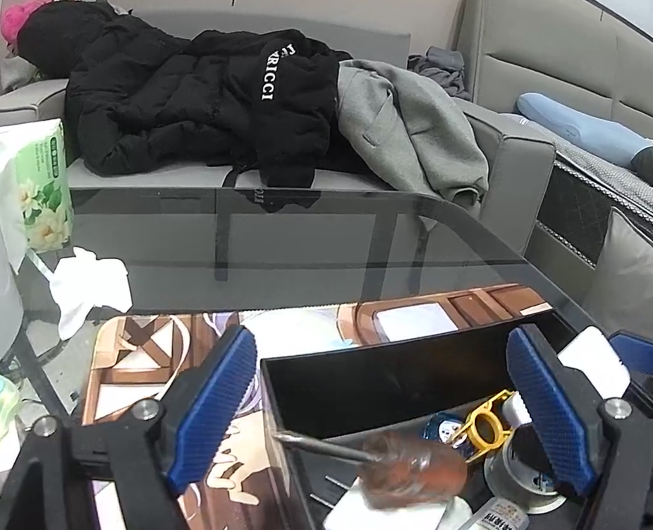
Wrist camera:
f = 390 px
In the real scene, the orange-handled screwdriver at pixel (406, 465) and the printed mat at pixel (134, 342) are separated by 199 millimetres, point to point.
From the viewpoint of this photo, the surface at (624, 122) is 1464 millimetres away.
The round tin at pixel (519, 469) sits 169 millimetres from the camera.
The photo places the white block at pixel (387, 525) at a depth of 137 millimetres.
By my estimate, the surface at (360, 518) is 140 millimetres from the camera.
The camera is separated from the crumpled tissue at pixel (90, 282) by 269 millimetres.
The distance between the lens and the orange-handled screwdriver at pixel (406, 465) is 141 millimetres.
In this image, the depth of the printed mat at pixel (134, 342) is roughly 248 millimetres.
